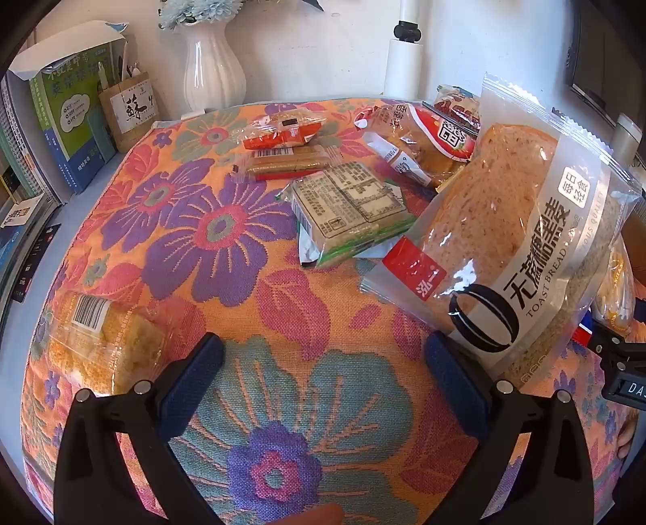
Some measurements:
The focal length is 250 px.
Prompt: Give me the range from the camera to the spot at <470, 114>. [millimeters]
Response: Somewhere near 158 millimeters.

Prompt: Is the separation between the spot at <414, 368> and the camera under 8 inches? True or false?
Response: True

